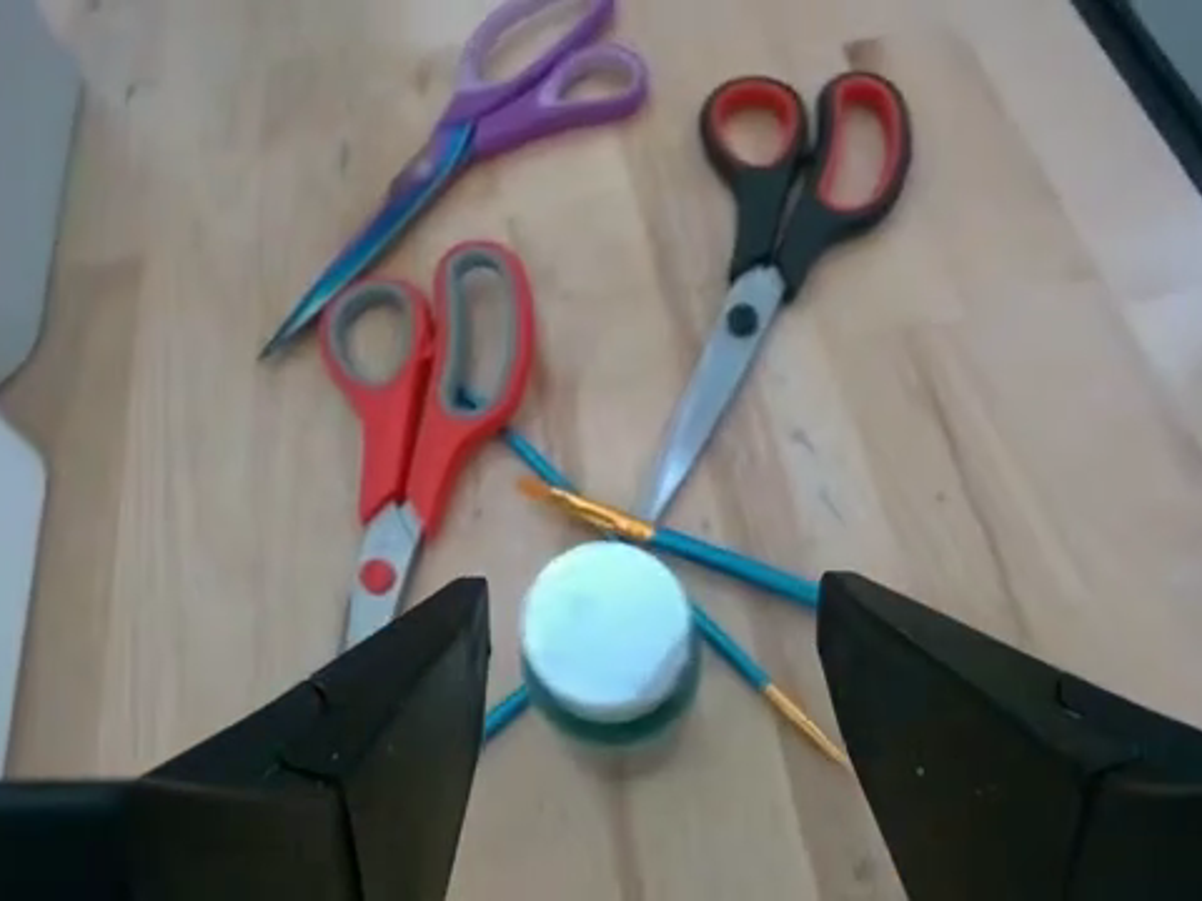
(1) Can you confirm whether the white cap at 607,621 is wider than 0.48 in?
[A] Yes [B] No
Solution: A
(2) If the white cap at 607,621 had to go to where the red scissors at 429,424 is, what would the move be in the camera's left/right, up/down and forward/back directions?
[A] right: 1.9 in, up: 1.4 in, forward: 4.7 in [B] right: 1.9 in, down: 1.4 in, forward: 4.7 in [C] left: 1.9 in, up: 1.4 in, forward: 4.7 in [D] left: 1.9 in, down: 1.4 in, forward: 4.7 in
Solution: C
